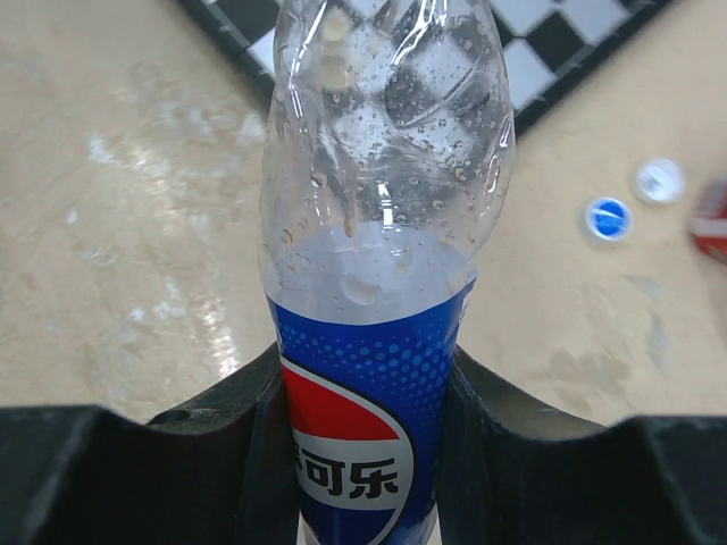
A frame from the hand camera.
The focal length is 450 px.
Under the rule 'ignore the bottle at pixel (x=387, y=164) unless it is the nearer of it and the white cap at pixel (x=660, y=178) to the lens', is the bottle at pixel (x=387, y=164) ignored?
no
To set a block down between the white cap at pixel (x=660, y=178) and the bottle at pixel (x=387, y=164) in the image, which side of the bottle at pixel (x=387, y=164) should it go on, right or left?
right
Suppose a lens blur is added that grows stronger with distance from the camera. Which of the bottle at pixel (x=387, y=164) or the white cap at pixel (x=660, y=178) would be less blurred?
the bottle
